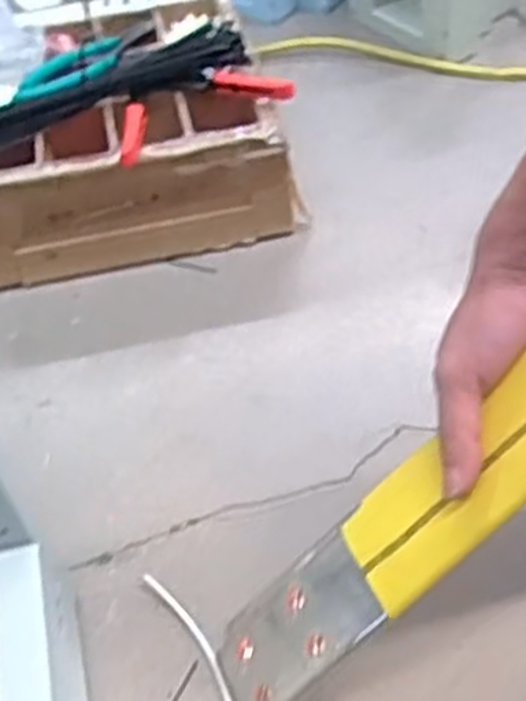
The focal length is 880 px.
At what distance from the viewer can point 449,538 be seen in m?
0.409

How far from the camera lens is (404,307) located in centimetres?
74.7

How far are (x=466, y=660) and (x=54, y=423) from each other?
358 mm

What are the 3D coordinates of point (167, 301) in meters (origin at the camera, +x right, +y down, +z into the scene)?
(-0.083, -0.041, 0.777)

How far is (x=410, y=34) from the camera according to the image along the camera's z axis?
1059 millimetres

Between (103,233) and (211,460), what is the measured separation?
25.7 centimetres

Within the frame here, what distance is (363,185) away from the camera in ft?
2.877

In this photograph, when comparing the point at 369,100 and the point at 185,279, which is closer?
the point at 185,279

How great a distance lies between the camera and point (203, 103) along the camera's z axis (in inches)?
32.61

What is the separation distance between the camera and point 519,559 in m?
0.562

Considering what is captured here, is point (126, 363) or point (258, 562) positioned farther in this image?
point (126, 363)

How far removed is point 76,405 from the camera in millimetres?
701

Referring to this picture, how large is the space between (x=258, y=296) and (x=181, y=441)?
6.60 inches

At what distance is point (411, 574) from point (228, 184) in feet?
1.507

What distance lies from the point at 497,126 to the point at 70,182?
1.450ft

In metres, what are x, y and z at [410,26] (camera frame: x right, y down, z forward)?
(0.173, -0.376, 1.068)

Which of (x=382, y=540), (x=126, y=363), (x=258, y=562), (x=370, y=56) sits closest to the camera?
(x=382, y=540)

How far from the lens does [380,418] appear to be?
2.162 feet

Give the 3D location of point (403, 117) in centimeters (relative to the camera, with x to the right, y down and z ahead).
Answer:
(15.2, -25.0, 97.8)

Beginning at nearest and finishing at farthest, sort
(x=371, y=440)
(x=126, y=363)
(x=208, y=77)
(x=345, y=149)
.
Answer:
1. (x=371, y=440)
2. (x=126, y=363)
3. (x=208, y=77)
4. (x=345, y=149)

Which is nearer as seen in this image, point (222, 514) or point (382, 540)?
point (382, 540)

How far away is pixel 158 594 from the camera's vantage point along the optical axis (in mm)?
559

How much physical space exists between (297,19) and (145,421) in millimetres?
677
